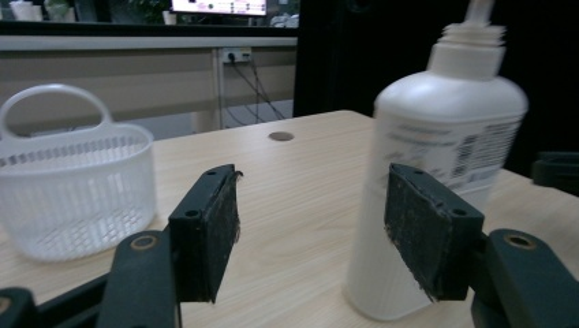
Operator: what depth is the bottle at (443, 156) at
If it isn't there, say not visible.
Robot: 16.4 cm
